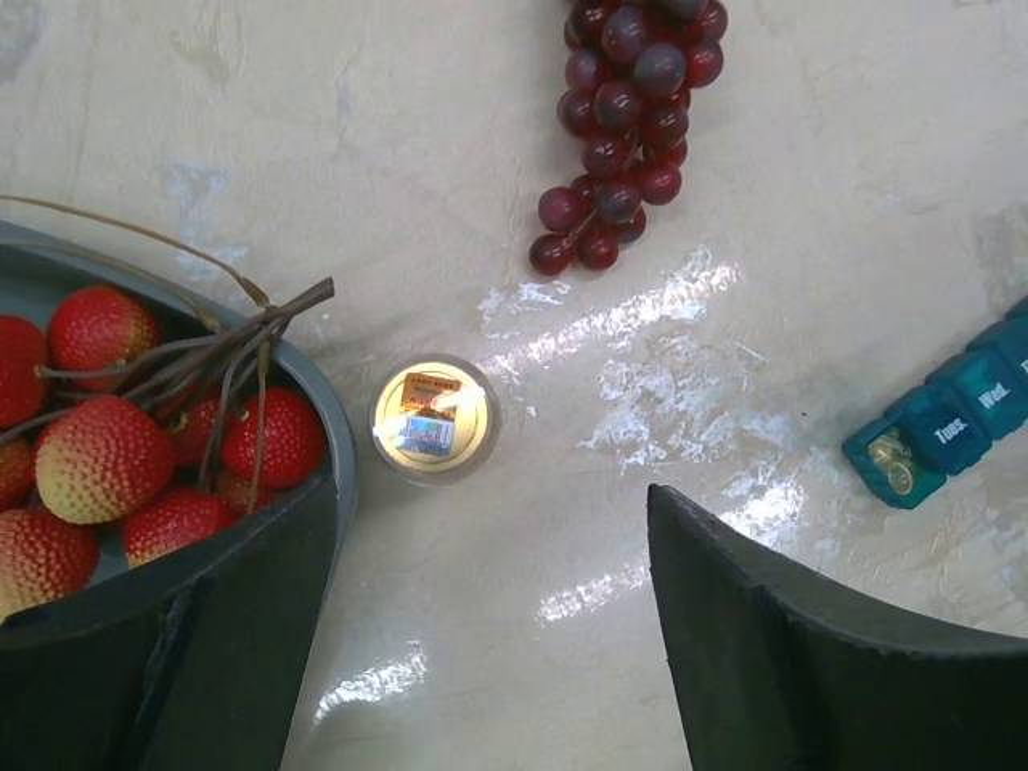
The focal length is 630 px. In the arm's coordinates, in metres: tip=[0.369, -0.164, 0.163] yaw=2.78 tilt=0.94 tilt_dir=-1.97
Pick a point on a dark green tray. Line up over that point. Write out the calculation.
Dark green tray: pixel (322, 408)
Where the gripper would land: (485, 472)
Error right in the picture ≈ -0.061 m
Error up in the picture ≈ 0.025 m
Picture right, in the arm's axes = (cos(yaw), sin(yaw)) = (cos(2.78), sin(2.78)) = (-0.935, 0.354)
Picture up, in the arm's axes = (-sin(yaw), cos(yaw)) = (-0.354, -0.935)
Move = error right × picture right + error up × picture up = -0.061 × (-0.935, 0.354) + 0.025 × (-0.354, -0.935) = (0.048, -0.045) m
Goal = tip + move = (0.369, -0.164) + (0.048, -0.045) = (0.417, -0.209) m
Length of the move = √(0.048² + (-0.045)²) = 0.066 m
Lined up already (within 0.02 m)? 0.066 ≥ 0.02, so no
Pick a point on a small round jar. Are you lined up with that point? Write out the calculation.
Small round jar: pixel (434, 421)
Where the gripper would land: (485, 472)
Error right in the picture ≈ -0.017 m
Error up in the picture ≈ 0.019 m
Picture right, in the arm's axes = (cos(yaw), sin(yaw)) = (cos(2.78), sin(2.78)) = (-0.935, 0.354)
Picture up, in the arm's axes = (-sin(yaw), cos(yaw)) = (-0.354, -0.935)
Move = error right × picture right + error up × picture up = -0.017 × (-0.935, 0.354) + 0.019 × (-0.354, -0.935) = (0.009, -0.024) m
Goal = tip + move = (0.369, -0.164) + (0.009, -0.024) = (0.378, -0.188) m
Length of the move = √(0.009² + (-0.024)²) = 0.026 m
Lined up (within 0.02 m)? 0.026 ≥ 0.02, so no
